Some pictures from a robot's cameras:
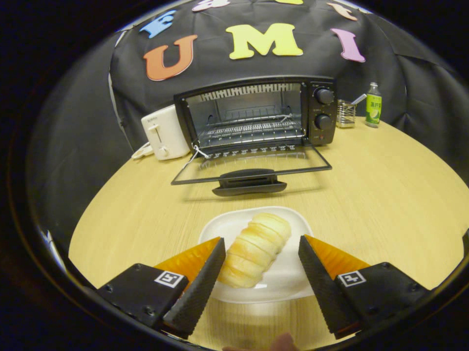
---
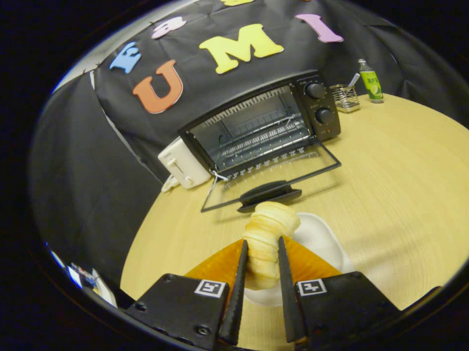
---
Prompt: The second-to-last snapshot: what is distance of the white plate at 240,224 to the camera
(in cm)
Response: The camera is 20.5 centimeters from the white plate at 240,224.

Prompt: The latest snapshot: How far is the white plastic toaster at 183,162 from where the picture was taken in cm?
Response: The white plastic toaster at 183,162 sits about 43.6 centimeters away.

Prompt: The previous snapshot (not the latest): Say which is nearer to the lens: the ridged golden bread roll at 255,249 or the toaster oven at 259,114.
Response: I'd say the ridged golden bread roll.

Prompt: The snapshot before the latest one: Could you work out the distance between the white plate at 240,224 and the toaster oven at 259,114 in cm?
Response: Estimated: 43.7 centimeters.

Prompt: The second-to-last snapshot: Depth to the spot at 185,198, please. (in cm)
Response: Depth: 27.9 centimeters.

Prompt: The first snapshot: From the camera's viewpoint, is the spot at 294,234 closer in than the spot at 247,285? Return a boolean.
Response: False

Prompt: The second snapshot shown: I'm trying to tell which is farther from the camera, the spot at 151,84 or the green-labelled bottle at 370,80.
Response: The spot at 151,84 is farther.

